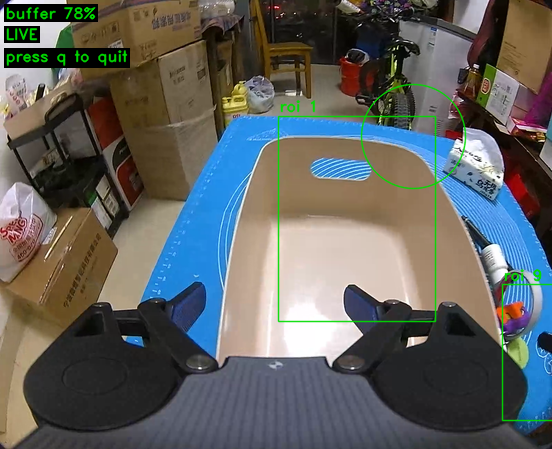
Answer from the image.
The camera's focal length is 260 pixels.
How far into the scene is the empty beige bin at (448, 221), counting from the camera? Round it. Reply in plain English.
Somewhere near 9 in.
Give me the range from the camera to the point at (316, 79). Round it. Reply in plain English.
It's about 89 in away.
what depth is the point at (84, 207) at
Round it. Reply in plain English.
That's 29 in.
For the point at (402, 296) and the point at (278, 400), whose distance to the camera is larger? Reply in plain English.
The more distant is the point at (402, 296).
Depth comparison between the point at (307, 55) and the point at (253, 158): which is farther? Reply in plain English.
My answer is the point at (307, 55).
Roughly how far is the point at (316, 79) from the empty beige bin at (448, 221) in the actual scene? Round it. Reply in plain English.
Roughly 100 in.
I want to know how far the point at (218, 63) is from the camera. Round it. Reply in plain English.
It's about 45 in away.
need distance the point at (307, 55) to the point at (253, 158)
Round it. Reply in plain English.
Roughly 65 in.
